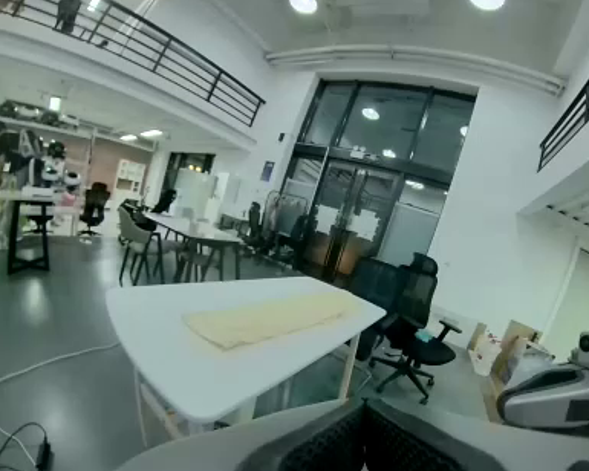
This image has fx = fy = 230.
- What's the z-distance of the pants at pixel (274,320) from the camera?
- 0.79 m
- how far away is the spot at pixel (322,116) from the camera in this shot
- 5.47 m
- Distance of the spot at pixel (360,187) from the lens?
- 4.56 m
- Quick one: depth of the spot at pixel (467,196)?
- 3.16 m
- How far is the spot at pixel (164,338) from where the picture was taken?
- 0.54 m
